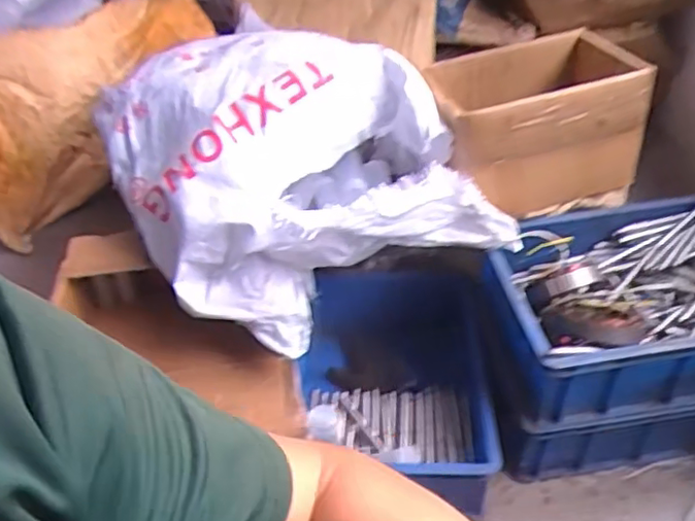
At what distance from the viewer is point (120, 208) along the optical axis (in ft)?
5.30

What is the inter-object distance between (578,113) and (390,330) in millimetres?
477

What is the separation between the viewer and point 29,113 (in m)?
1.34

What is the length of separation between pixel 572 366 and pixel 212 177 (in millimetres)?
555

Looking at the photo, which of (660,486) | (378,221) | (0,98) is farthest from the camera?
(0,98)

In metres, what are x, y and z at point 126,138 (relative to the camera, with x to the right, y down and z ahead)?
(-0.375, -0.207, 1.089)

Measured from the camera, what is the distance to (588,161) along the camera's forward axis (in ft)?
3.35

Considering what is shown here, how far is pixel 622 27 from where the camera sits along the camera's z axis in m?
1.53

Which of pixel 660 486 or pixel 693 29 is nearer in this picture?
pixel 660 486

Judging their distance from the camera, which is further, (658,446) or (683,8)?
(683,8)

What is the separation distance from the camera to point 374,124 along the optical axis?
1.02 m

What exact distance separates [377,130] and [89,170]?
0.84m

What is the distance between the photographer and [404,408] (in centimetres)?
104.9

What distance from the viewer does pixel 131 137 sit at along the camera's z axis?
1.08 m

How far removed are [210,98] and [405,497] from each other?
0.80 metres

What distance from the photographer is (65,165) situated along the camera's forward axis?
1.49 meters

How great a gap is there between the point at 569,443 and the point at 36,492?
0.87 meters

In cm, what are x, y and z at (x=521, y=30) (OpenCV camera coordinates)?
(42.2, -55.9, 155.7)

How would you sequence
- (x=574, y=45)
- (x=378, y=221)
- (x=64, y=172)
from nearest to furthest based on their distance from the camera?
(x=378, y=221) < (x=574, y=45) < (x=64, y=172)

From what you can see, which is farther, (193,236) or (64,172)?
(64,172)

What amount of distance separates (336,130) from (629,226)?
51.1 centimetres

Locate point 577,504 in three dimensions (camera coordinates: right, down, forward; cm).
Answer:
(35.5, 37.5, 98.7)

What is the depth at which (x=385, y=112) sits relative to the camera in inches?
40.10
